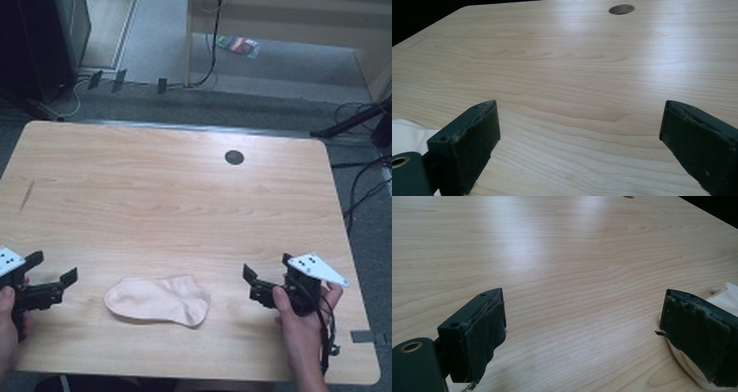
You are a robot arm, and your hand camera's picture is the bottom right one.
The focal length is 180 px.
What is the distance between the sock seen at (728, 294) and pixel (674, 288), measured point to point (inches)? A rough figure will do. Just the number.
2
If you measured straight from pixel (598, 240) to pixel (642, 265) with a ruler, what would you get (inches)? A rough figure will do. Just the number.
3
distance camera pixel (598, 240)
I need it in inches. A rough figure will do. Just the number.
11
